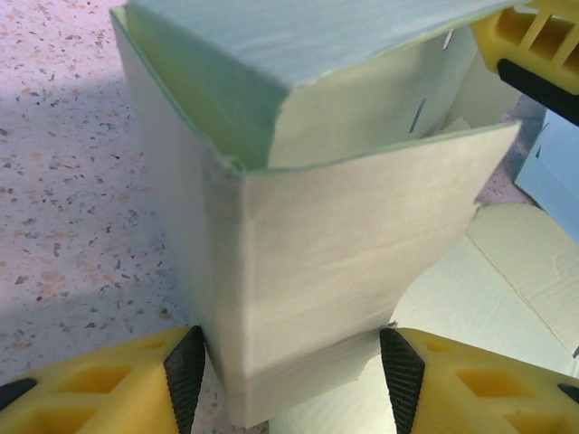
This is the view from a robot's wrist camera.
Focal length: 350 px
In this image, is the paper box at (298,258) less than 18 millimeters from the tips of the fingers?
No.

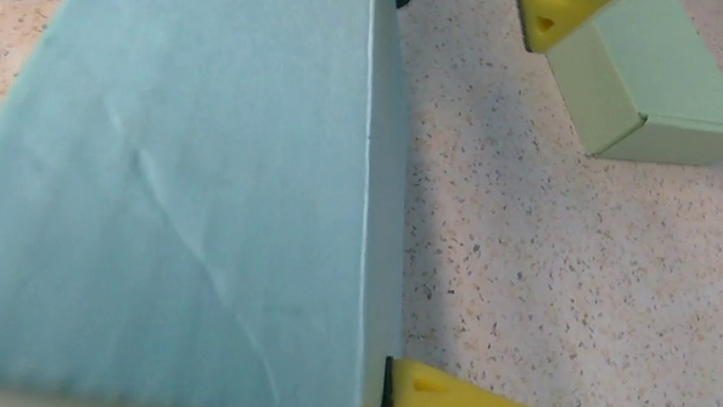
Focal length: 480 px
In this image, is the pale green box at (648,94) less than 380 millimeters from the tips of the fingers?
Yes.

